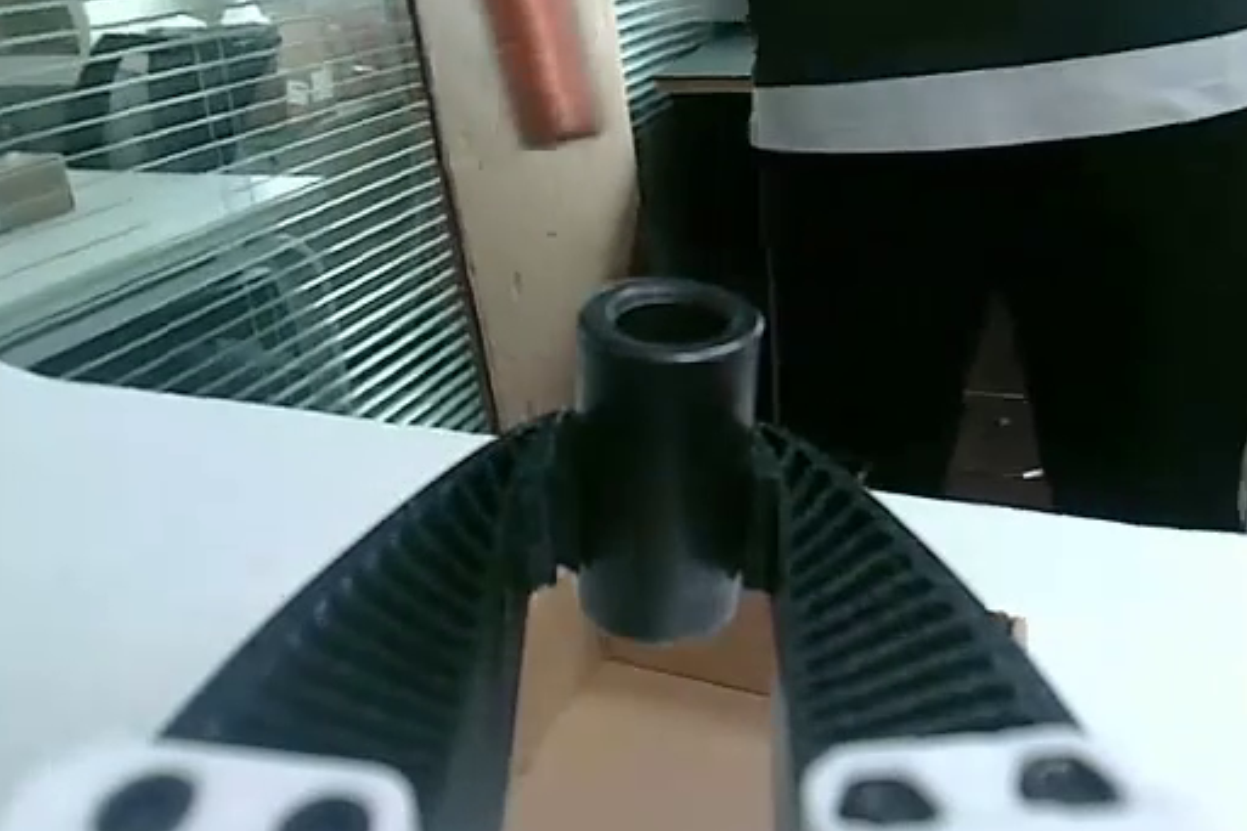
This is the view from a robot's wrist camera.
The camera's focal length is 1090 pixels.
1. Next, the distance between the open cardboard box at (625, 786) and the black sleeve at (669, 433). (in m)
Roughly 0.282 m
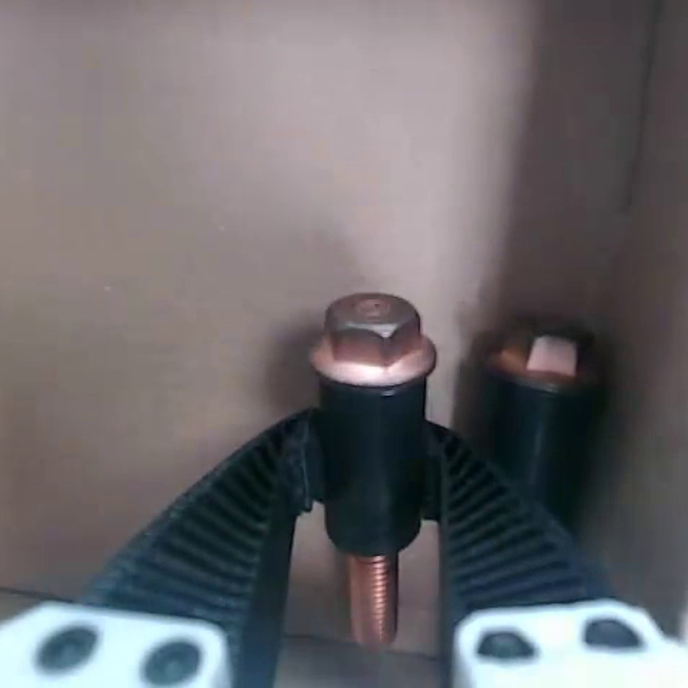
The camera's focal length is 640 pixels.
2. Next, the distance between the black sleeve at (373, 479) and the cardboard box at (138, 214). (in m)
Roughly 0.072 m
